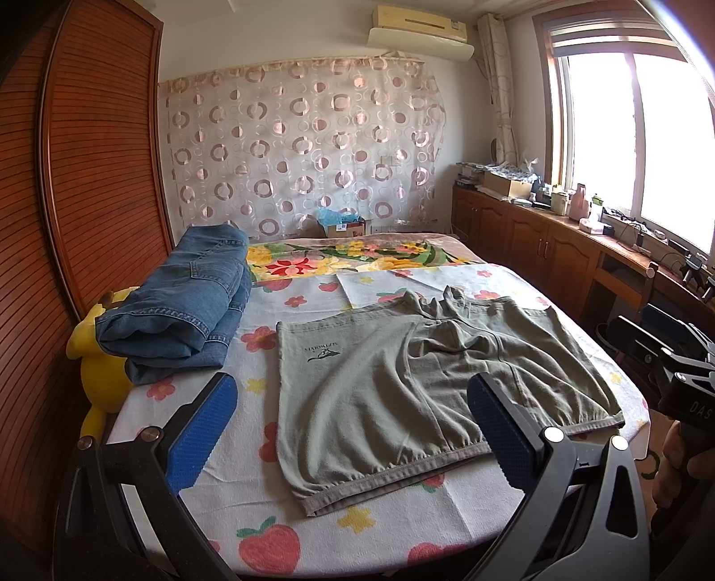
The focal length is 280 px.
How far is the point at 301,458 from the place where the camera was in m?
0.206

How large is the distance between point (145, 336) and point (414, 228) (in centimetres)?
227.5

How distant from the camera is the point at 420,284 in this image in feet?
1.605

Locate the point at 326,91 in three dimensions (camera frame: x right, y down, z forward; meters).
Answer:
(-0.183, -1.593, 1.647)

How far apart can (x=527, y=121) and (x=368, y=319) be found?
87.97 inches

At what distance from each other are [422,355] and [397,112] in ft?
7.123

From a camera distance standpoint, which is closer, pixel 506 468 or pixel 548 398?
pixel 506 468

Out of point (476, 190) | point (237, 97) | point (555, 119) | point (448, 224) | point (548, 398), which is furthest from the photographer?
point (448, 224)

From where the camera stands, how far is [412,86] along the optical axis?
5.542ft

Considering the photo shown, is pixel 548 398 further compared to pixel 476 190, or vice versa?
pixel 476 190

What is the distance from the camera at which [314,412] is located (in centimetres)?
24.9

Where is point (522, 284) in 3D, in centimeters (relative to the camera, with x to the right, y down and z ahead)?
(35.1, -3.6, 48.7)

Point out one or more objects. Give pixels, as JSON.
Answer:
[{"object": "wooden wardrobe", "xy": [90, 178]}, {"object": "flowered sheet", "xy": [268, 536]}, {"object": "yellow plush toy", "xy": [98, 367]}]

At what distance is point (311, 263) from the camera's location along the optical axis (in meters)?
1.193

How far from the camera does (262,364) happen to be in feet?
1.054

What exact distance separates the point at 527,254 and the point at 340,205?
1.450 meters

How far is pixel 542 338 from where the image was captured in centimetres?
32.4

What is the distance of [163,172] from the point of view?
1.670 m
